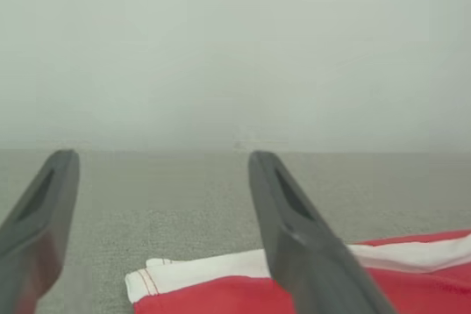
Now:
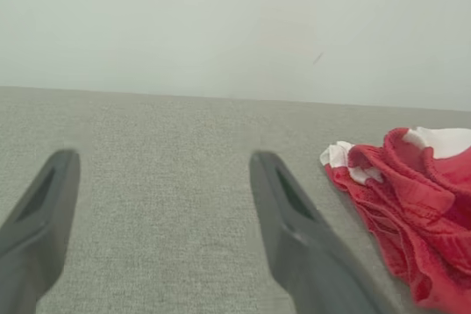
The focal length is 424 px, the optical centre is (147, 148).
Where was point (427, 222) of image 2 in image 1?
out of view
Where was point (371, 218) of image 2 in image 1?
out of view
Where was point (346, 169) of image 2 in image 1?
hidden
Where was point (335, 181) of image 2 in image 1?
hidden
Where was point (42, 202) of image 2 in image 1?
on the gripper
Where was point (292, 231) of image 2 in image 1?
on the gripper
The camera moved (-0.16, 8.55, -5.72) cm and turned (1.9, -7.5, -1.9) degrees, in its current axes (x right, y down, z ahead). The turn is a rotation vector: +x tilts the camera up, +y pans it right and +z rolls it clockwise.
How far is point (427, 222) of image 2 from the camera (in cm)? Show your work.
Same point in image 1: out of view, so can't triangulate
Depth: about 23.9 cm
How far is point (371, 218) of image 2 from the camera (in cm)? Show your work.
Same point in image 1: out of view, so can't triangulate
Depth: about 27.0 cm
